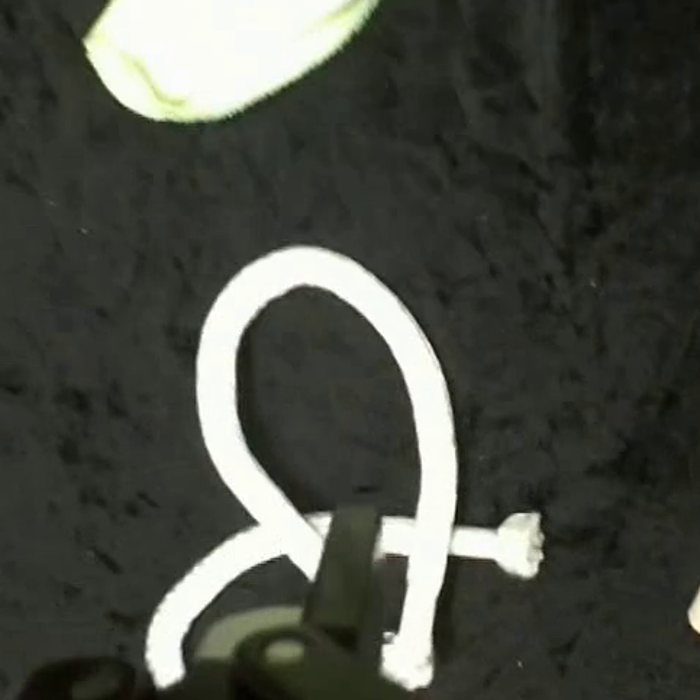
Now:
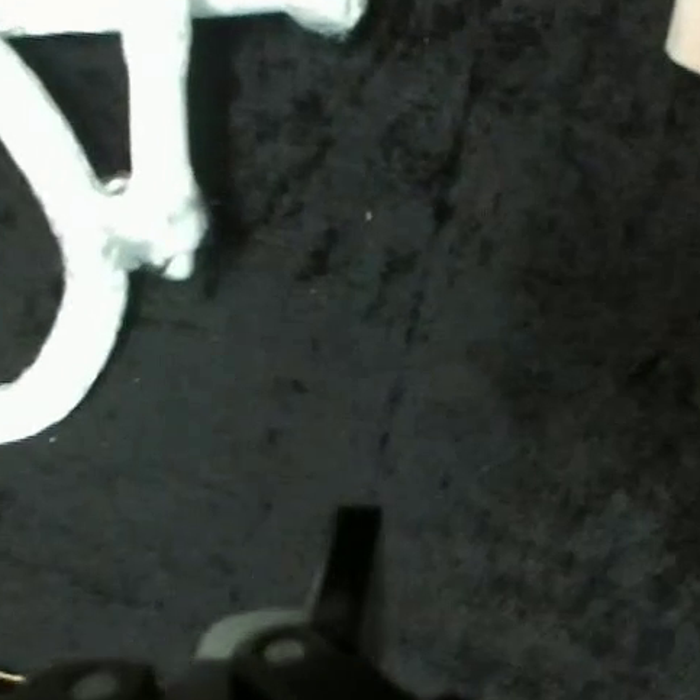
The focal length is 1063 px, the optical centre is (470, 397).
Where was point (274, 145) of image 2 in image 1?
[480, 625]
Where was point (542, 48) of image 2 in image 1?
[632, 594]
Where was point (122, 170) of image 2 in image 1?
[393, 630]
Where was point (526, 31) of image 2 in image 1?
[624, 584]
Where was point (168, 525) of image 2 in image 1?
out of view
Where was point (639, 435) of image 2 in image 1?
out of view
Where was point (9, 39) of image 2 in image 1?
hidden
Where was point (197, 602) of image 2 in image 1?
out of view
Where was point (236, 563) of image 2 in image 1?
out of view
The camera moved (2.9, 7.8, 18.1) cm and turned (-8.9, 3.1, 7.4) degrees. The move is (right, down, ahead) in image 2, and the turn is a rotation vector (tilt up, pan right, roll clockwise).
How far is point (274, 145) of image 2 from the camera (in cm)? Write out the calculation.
Same point in image 1: (480, 625)
Lens distortion: small
Corrected for the turn = (480, 625) rotated by (8.9, -3.1, -7.4) degrees = (441, 458)
Parallax in y = 458 - 145 = 313 px
Pixels from centre = 458 - 397 = 61 px
Depth = (focal length * move down - pixels from centre * move ahead) / parallax = (1063 * 7.8 - 61 * 18.1) / 313 = (8291.4 - 1104.1) / 313 = 7187.3 / 313 = 23.0 cm
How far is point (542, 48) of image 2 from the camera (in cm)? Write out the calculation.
Same point in image 1: (632, 594)
Lens distortion: small
Corrected for the turn = (632, 594) rotated by (8.9, -3.1, -7.4) degrees = (585, 408)
Parallax in y = 408 - 48 = 360 px
Pixels from centre = 408 - 397 = 11 px
Depth = (focal length * move down - pixels from centre * move ahead) / parallax = (1063 * 7.8 - 11 * 18.1) / 360 = (8291.4 - 199.1) / 360 = 8092.3 / 360 = 22.5 cm
